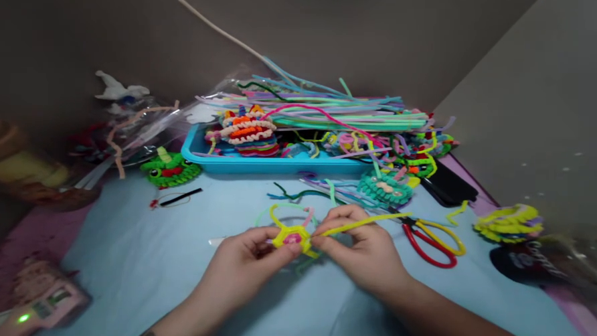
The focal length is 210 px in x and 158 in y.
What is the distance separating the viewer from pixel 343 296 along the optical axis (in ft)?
0.87

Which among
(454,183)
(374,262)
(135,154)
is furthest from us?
(454,183)

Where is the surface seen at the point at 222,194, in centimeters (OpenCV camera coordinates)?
(-12.9, 5.8, 35.8)

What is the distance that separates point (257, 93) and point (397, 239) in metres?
0.42

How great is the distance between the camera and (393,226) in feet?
1.18

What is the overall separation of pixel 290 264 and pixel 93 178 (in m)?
0.32

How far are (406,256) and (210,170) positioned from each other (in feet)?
1.24

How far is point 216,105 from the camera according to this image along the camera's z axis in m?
0.42

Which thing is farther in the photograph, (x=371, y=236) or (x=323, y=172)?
(x=323, y=172)

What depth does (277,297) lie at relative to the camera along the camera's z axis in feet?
0.85

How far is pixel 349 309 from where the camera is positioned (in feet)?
0.85

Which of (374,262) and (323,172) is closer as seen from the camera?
(374,262)

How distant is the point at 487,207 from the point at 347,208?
0.35 meters

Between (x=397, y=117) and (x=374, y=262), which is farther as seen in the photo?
(x=397, y=117)

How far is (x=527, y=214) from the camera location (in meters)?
0.33

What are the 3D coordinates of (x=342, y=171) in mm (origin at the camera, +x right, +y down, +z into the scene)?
(84, 7, 400)

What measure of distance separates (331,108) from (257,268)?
350mm

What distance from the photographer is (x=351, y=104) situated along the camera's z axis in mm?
395

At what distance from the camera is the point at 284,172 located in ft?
1.33

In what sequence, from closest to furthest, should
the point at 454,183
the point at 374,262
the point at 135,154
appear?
the point at 374,262
the point at 135,154
the point at 454,183

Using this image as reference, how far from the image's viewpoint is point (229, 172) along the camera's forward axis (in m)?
0.40

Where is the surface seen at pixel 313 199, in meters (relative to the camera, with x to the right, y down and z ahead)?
(0.027, 0.074, 0.375)

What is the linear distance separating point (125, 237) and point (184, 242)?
0.08 metres
